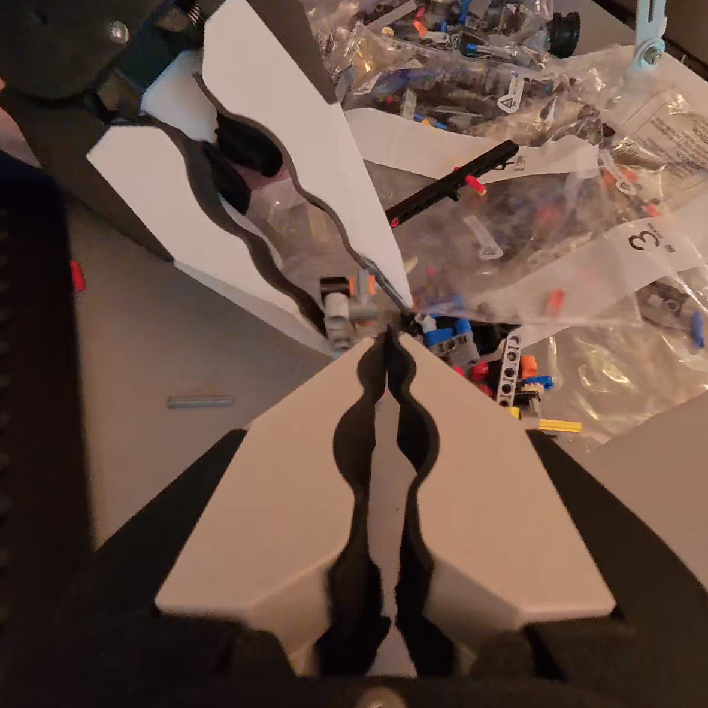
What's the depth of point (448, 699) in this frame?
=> 5 centimeters
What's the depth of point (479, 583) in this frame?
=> 6 centimeters
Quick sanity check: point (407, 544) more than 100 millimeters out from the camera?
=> No
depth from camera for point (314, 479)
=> 8 centimeters
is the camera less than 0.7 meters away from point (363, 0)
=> Yes
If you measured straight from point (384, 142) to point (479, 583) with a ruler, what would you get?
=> 31 centimeters
